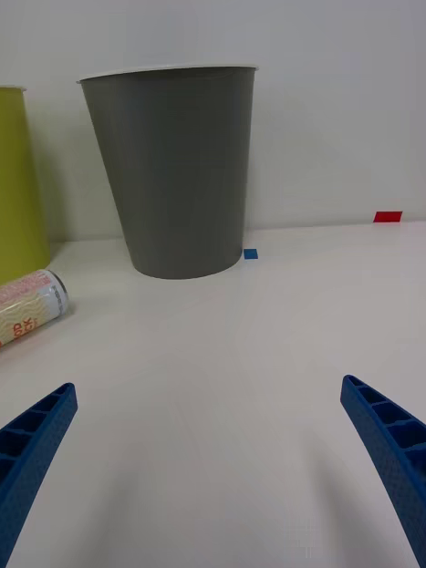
Let me know how far beyond pixel <319, 364> the gray bin near <179, 176> sits along the viewing direction. Reply in plain English.
In this image, the gray bin near <179, 176> is behind pixel <319, 364> by roughly 0.09 m.

If you stretched a string from pixel <221, 50> straight to the gray bin near <179, 176>, how long would it be? Reply in plain English.
From pixel <221, 50> to the gray bin near <179, 176> it is 0.23 m.

Which of pixel <244, 444> and pixel <221, 50> is the camera farther from? Reply in plain English.
Of pixel <244, 444> and pixel <221, 50>, the one farther from the camera is pixel <221, 50>.

Tell me how far into the scene pixel <362, 49> sits, measured from the camera. Reply in plain English.
Looking through the camera, pixel <362, 49> is about 0.49 m away.

From the camera, how far is pixel <111, 217>? Reply in plain English.
From the viewpoint of this photo, pixel <111, 217> is 0.59 m away.

